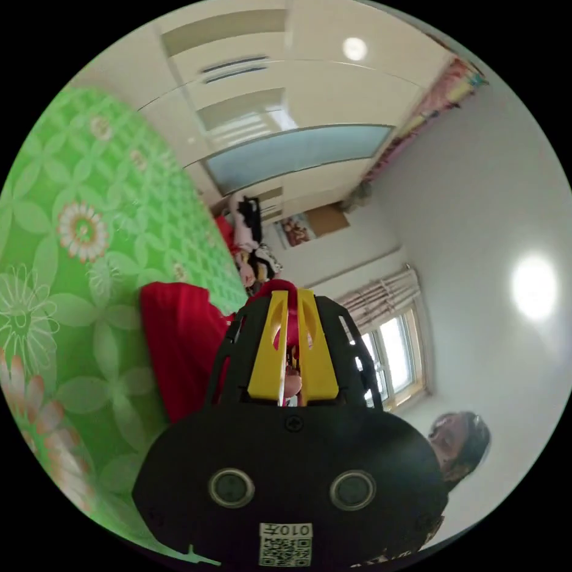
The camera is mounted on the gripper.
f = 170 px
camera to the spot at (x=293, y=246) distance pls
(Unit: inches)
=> About 120.1 inches.
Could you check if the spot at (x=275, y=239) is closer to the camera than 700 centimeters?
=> Yes.
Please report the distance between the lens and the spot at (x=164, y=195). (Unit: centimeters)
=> About 45.1 centimeters.
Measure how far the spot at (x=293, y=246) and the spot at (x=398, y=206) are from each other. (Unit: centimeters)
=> About 212.3 centimeters.
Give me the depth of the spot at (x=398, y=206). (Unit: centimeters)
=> About 253.5 centimeters.
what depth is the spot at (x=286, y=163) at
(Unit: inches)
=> About 54.4 inches.
